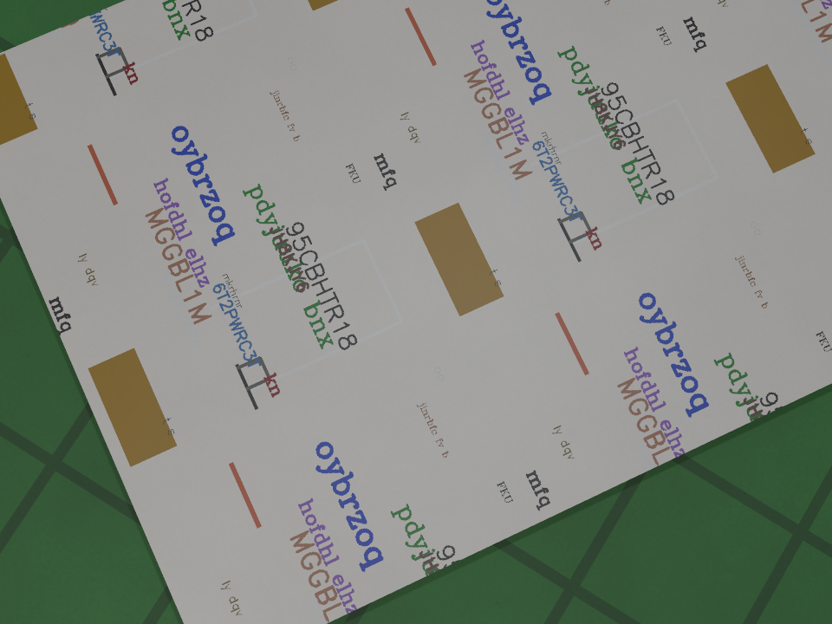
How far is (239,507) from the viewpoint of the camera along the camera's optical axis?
34.7 centimetres

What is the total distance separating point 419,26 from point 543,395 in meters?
0.10

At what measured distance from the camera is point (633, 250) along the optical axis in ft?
1.18

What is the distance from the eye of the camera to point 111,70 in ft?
1.20

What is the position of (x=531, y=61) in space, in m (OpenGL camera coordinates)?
(0.029, 0.063, -0.369)

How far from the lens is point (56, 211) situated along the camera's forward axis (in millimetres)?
359

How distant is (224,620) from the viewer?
342 millimetres

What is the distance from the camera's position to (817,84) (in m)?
0.37

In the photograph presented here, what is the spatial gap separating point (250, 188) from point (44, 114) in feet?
0.18

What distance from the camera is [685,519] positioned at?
14.16 inches

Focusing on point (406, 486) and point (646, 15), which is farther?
point (646, 15)

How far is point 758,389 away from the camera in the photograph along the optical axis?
35.5cm

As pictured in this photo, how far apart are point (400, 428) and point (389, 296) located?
0.03m

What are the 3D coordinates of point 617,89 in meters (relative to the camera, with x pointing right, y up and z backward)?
(0.050, 0.055, -0.368)

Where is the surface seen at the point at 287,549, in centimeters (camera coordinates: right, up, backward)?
(-3.0, -5.5, -34.5)

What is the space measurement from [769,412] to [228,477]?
0.13 metres

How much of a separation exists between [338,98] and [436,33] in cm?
3.0

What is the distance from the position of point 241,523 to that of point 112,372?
0.156 feet

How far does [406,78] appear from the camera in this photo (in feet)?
1.21

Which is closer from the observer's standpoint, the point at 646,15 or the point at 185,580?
the point at 185,580
